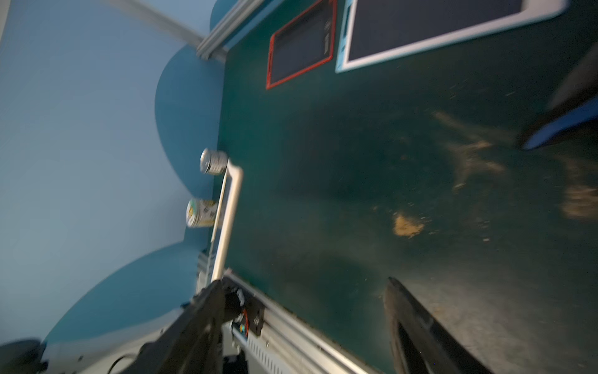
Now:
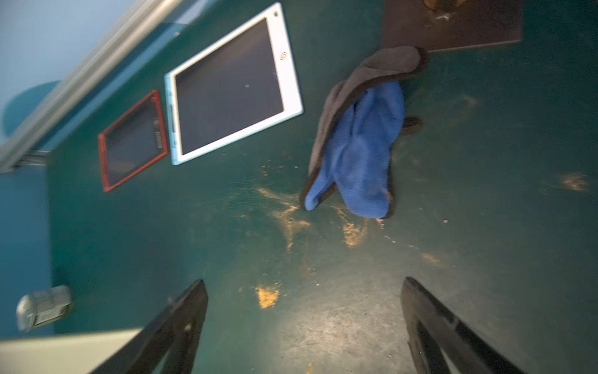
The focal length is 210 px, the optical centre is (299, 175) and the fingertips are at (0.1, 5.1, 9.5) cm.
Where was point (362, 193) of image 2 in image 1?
out of view
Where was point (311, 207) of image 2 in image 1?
[531, 147]
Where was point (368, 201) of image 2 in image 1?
out of view
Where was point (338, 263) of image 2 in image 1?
[535, 228]
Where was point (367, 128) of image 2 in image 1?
out of view
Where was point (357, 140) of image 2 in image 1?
out of view
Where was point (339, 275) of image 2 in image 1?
[529, 243]
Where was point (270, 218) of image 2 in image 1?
[441, 149]
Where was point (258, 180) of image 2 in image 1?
[438, 103]
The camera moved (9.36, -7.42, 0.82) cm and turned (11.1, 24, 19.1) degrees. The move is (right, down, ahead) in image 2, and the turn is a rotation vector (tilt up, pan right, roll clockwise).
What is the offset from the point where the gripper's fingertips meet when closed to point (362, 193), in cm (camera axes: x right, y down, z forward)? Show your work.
Match in image 1: out of view, so can't triangulate
Estimated depth ≈ 23.9 cm
Right of the camera ≈ 7.2 cm
Down from the camera ≈ 1.9 cm
From the fingertips = (right, down, depth) - fingertips = (7.2, 1.9, 23.9) - (0.1, 5.1, 9.5) = (7.1, -3.2, 14.4) cm
Between the fingers? no
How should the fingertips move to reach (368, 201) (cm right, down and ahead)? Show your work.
Match in image 1: out of view, so can't triangulate
Estimated depth ≈ 23.8 cm
Right of the camera ≈ 7.9 cm
Down from the camera ≈ 2.8 cm
From the fingertips = (right, down, depth) - fingertips = (7.9, 2.8, 23.8) - (0.1, 5.1, 9.5) = (7.8, -2.3, 14.3) cm
Between the fingers? no
